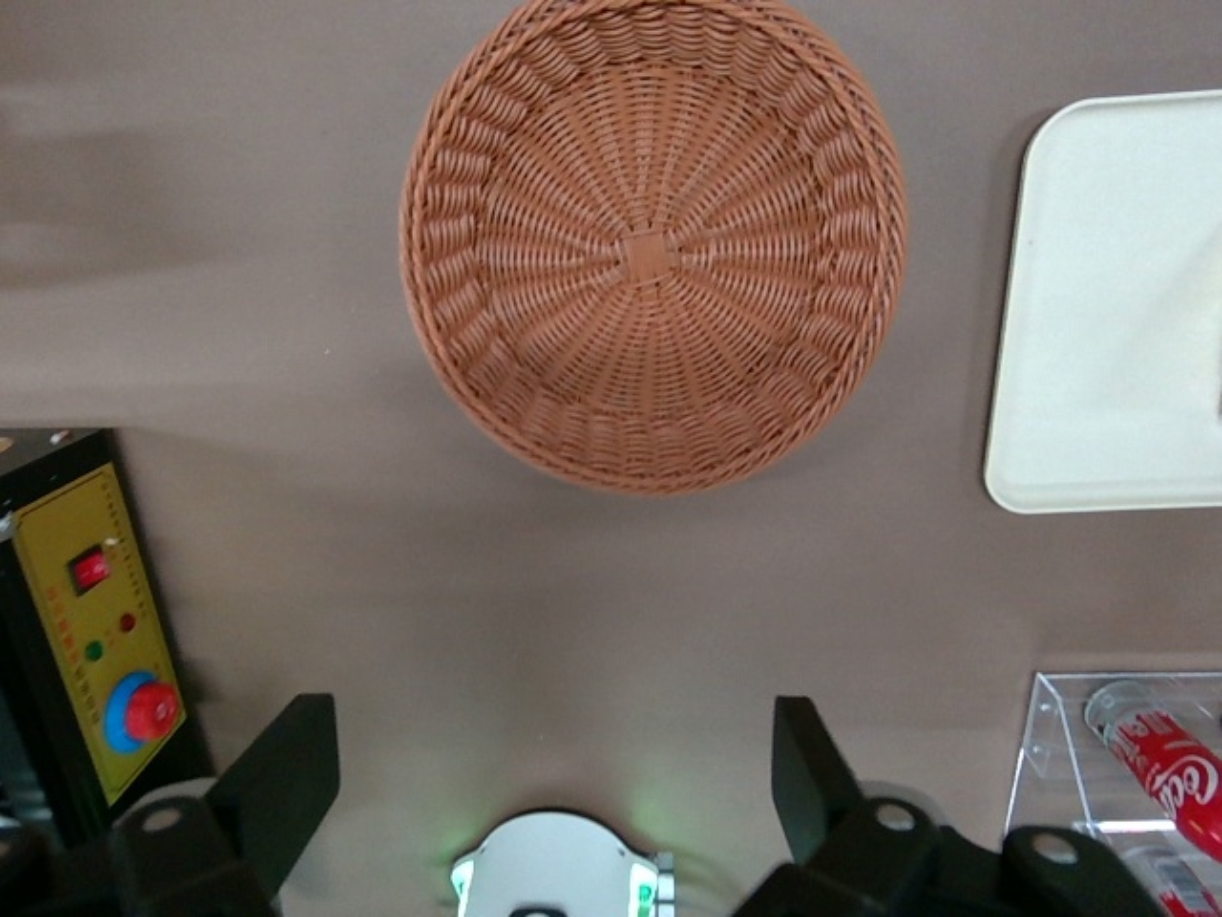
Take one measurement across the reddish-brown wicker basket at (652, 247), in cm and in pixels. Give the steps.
True span ≈ 28.7 cm
Opposite edges: (401, 246), (904, 246)
Span in pixels = 904 - 401 = 503 px
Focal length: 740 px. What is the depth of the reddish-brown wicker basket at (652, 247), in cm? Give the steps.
Distance from the camera = focal length × true span / span in pixels = 740 × 28.7 / 503 = 42.2 cm
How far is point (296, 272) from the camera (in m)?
0.493
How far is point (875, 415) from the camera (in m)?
0.512
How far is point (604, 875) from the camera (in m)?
0.611
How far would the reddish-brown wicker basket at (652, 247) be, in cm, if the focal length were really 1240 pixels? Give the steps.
Distance from the camera = focal length × true span / span in pixels = 1240 × 28.7 / 503 = 70.8 cm
